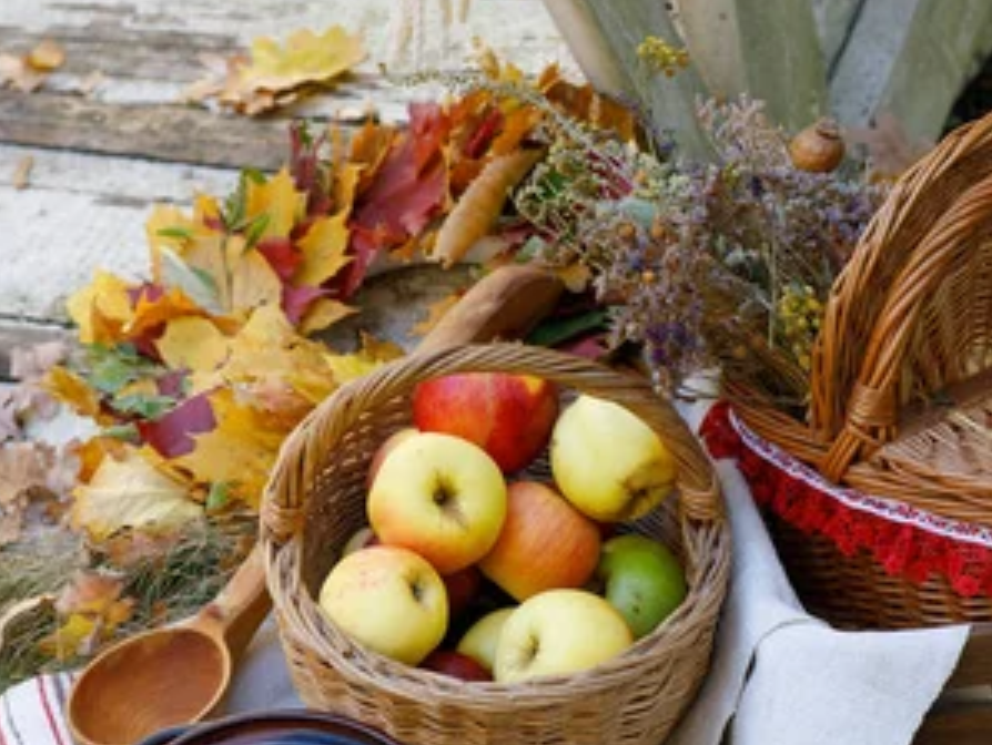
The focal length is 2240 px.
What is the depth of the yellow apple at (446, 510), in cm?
309.0
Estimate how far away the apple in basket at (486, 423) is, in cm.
322.1
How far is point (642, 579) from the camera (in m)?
3.152
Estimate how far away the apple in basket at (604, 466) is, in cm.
314.1
